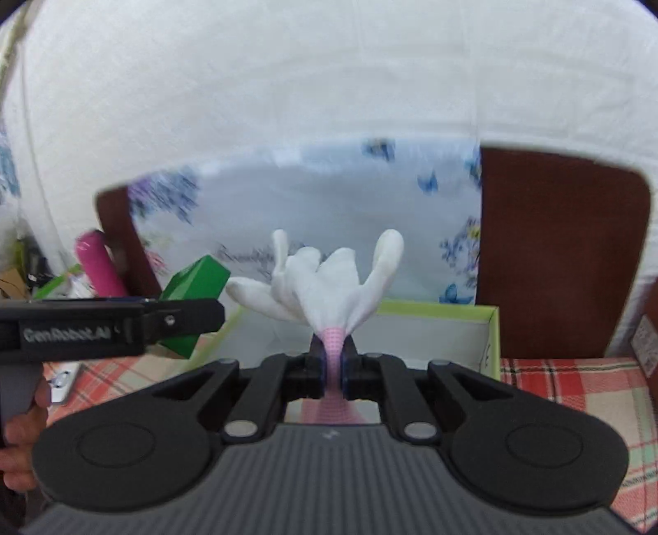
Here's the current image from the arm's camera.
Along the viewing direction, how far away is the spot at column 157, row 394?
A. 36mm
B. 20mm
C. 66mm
C
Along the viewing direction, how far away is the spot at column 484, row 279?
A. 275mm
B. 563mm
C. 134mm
A
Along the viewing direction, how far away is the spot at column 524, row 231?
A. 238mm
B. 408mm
A
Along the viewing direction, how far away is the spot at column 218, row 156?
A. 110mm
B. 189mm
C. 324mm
C
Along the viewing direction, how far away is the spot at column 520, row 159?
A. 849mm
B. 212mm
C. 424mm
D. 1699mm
B
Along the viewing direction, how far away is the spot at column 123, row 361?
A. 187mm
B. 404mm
B
